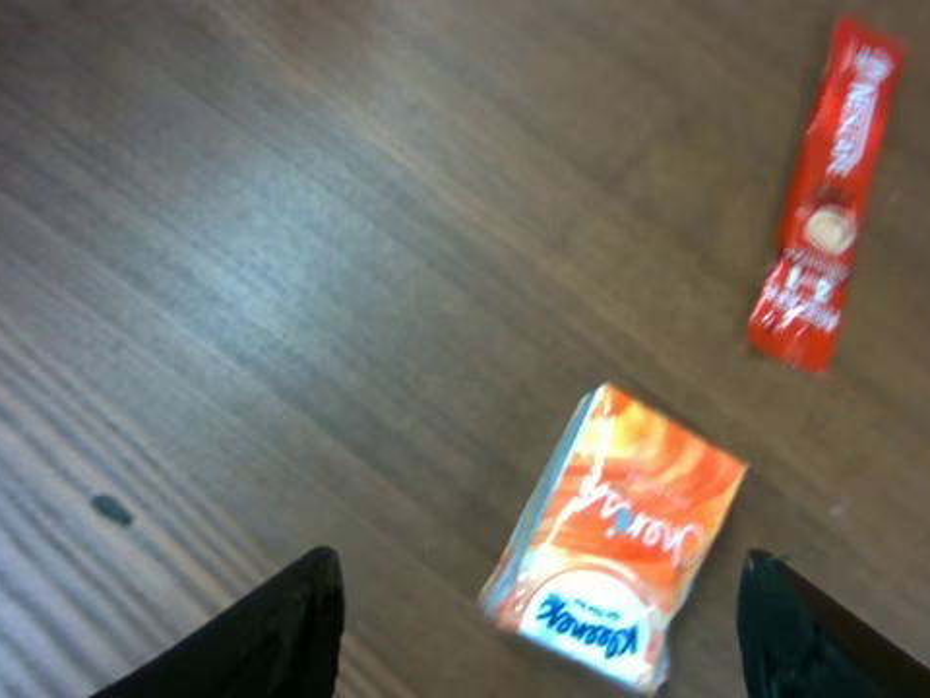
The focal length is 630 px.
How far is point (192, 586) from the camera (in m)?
0.184
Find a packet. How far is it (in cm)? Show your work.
Location: (588, 588)
Opposite edges: (563, 654), (681, 429)
Span in the image = √((681 - 563)² + (654 - 429)²) = 254 px
Actual span ≈ 7.2 cm
Depth = focal length · actual span / span in the image = 630 · 7.2 / 254 = 17.9 cm
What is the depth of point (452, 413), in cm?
20.8
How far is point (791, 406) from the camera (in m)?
0.225
